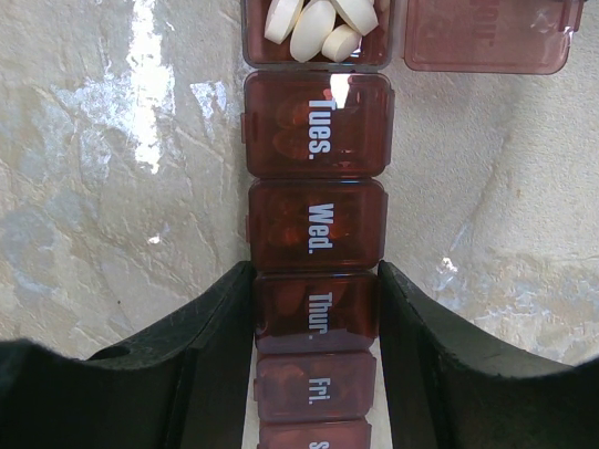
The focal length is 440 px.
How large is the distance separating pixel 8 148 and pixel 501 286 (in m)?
0.17

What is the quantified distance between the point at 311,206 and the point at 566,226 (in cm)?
10.0

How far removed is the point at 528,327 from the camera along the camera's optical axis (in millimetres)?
168

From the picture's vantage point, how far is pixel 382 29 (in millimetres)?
111

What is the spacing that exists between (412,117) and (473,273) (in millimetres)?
63

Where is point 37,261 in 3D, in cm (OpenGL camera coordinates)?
(-8.7, -1.2, -14.8)

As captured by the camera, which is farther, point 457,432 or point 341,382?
point 341,382

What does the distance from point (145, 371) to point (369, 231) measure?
0.08 m

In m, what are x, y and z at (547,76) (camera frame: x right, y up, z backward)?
(0.080, 0.048, -0.135)

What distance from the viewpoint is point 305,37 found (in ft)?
0.36

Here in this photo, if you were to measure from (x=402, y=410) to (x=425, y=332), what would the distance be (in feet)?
0.09

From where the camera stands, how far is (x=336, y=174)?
11.9 centimetres

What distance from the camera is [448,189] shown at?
0.15 meters

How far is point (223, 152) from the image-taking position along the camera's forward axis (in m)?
0.14

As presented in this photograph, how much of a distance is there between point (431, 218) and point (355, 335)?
0.158 ft

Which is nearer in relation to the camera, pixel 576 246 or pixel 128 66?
pixel 128 66

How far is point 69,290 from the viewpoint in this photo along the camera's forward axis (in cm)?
15.2

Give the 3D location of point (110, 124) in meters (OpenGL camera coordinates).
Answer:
(-0.057, 0.030, -0.133)

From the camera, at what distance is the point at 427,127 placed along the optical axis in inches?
5.45

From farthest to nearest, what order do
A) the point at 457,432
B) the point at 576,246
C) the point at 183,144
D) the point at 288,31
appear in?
the point at 576,246, the point at 183,144, the point at 288,31, the point at 457,432

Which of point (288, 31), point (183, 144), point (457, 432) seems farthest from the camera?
point (183, 144)

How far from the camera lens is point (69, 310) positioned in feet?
0.51

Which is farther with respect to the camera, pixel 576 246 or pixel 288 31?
pixel 576 246
